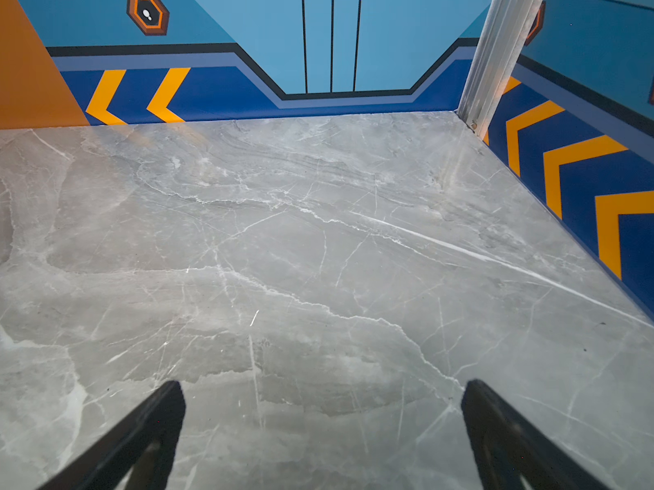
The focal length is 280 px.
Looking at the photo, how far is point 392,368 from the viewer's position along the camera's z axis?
0.564 feet

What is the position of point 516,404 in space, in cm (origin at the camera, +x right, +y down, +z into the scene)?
(10.9, 8.6, 16.0)

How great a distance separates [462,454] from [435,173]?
0.245 meters

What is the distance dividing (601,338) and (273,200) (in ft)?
0.900

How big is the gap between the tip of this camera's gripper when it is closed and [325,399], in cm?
7.4

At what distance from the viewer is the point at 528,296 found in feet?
0.671

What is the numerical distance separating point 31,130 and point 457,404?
558 millimetres

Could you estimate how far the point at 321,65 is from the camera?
38.3cm

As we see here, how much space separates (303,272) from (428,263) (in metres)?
0.102

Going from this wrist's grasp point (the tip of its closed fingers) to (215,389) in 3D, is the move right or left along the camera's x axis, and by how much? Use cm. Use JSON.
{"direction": "left", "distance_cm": 6.5}

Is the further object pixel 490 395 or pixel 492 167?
pixel 492 167

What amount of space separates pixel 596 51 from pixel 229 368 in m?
0.428

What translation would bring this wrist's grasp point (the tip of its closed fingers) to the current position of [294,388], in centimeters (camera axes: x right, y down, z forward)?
(-1.9, 3.1, 7.0)

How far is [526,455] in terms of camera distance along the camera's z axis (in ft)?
0.221

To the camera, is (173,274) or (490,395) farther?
(173,274)

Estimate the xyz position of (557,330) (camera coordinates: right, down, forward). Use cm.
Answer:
(15.8, 5.4, 18.8)

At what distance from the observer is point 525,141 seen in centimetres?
36.1

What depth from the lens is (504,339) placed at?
18.4cm

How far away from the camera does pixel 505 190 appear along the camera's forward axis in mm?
285

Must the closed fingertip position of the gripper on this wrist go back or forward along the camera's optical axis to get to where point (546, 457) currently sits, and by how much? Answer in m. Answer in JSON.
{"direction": "back", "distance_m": 0.032}

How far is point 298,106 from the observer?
1.368 ft

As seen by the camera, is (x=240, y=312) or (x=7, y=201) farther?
(x=7, y=201)

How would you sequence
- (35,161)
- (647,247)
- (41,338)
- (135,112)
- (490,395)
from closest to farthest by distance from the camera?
1. (490,395)
2. (41,338)
3. (647,247)
4. (35,161)
5. (135,112)

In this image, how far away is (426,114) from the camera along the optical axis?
39.7 cm

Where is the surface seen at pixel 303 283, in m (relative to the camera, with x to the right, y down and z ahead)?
(-0.018, 0.028, 0.212)

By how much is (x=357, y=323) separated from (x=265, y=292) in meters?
0.071

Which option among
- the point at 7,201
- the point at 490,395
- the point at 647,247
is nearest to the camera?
the point at 490,395
